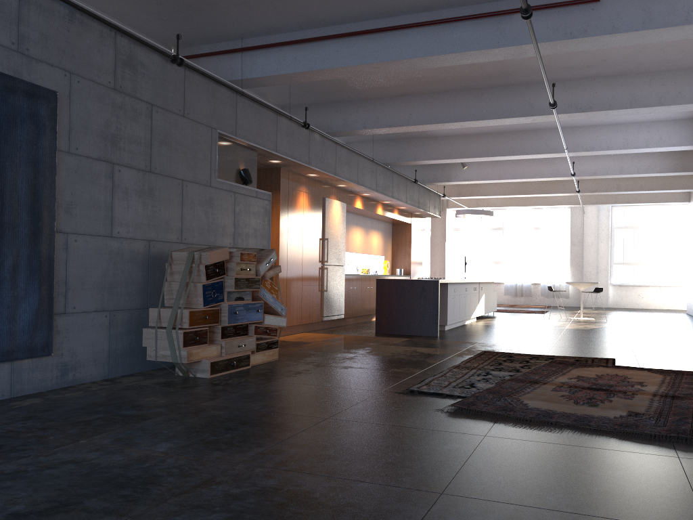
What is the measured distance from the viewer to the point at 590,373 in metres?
6.22

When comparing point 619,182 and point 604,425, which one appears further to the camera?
point 619,182

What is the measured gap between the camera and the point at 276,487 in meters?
2.82

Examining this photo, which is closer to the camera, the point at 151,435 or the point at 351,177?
the point at 151,435

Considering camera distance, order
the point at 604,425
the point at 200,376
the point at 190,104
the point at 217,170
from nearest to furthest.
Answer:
1. the point at 604,425
2. the point at 200,376
3. the point at 190,104
4. the point at 217,170

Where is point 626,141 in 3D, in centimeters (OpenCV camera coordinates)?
(478, -247, 1128)

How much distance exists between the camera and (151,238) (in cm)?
616

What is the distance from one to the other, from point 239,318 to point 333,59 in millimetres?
3254

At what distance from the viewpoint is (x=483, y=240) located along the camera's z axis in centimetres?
2362

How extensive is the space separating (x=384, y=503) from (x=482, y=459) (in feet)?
2.85

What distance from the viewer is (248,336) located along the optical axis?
6.60 meters

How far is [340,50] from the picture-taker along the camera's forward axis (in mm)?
7084

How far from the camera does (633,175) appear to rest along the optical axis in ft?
46.1

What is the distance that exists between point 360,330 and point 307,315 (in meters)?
1.10

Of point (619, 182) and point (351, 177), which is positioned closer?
point (351, 177)

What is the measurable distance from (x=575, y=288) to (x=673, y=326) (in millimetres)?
8963

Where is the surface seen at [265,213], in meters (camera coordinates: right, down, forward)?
(-1.46, -0.82, 8.22)

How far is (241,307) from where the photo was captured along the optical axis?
6392mm

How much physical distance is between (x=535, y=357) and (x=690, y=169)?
855cm

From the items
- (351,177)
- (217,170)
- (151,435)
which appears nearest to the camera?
(151,435)

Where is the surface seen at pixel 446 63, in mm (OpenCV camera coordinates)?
(861, -2414, 6898)

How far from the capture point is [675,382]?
580 cm

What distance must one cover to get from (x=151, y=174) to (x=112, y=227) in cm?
79
